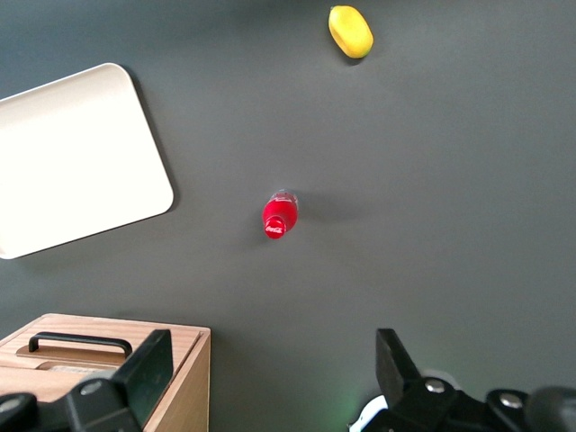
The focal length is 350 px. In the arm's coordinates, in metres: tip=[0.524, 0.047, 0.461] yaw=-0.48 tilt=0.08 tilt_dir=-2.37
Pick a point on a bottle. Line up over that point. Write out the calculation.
Bottle: at (281, 211)
Going straight down, the gripper lands at: (294, 192)
Gap right in the image ≈ -0.016 m
Gap up in the image ≈ -0.011 m
Image right, in the arm's axes = (cos(yaw), sin(yaw)) = (cos(-0.48), sin(-0.48)) = (0.887, -0.462)
Image up, in the arm's axes = (-sin(yaw), cos(yaw)) = (0.462, 0.887)
Move = gap right · image right + gap up · image up = -0.016 · (0.887, -0.462) + (-0.011) · (0.462, 0.887) = (-0.019, -0.002) m
Goal = tip + move = (0.524, 0.047) + (-0.019, -0.002) = (0.505, 0.045) m
Distance to move = √((-0.019)² + (-0.002)²) = 0.019 m
Lined up before moving (within 0.02 m)? 0.019 < 0.02, so yes
